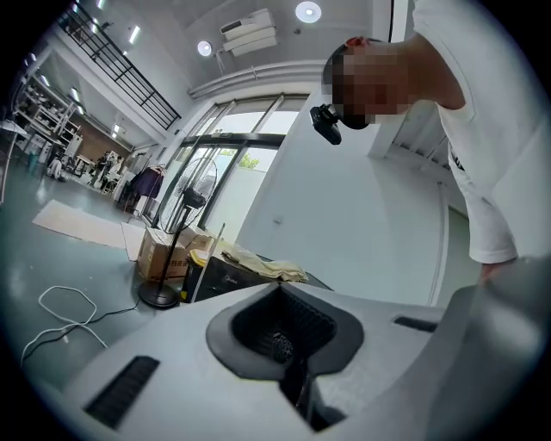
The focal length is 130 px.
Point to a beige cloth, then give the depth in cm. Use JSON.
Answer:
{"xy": [257, 259], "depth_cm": 51.7}

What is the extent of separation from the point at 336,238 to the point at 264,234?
754mm

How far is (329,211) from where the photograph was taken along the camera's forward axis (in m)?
1.319

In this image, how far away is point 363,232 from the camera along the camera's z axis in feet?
3.846

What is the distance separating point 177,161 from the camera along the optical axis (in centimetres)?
305.7

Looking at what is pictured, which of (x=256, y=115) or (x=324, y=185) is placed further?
(x=256, y=115)

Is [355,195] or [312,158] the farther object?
[312,158]

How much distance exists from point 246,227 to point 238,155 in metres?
1.603

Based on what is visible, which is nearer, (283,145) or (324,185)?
(324,185)

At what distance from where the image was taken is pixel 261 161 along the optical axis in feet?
7.166

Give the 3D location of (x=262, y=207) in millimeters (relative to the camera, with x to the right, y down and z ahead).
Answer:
(-174, -135, 1528)

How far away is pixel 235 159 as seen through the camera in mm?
2300

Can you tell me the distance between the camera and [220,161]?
8.149 feet

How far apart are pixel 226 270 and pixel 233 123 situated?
3741 mm

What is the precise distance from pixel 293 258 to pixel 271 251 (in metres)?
0.242

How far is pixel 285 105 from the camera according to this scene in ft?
8.651

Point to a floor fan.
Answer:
(159,295)

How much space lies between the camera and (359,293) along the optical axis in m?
1.032

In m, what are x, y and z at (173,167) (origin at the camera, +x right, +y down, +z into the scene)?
(-2.982, -1.474, 3.041)
